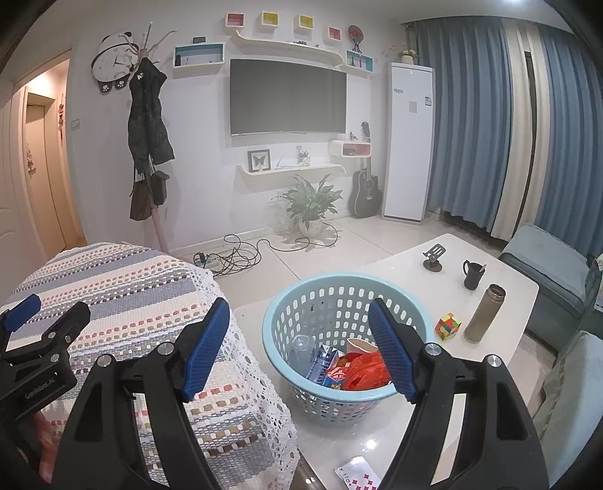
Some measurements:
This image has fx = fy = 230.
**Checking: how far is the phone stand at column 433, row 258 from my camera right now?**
853 mm

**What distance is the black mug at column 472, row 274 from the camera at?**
701 mm

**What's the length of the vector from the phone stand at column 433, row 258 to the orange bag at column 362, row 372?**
710 mm

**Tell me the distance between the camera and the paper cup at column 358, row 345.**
432 mm

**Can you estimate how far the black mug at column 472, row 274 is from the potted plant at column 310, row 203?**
1267 mm

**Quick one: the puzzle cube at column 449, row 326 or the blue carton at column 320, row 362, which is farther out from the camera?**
the puzzle cube

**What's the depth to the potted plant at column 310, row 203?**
1747 mm

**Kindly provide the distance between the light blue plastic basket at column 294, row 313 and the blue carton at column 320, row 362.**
115 mm

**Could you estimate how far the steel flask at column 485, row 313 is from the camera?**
470 mm

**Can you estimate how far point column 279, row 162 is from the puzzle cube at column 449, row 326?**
1710 mm

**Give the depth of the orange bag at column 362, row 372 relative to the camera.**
326 mm

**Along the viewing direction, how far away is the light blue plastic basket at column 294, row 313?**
417 mm

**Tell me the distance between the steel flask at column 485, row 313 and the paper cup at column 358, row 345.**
393 mm

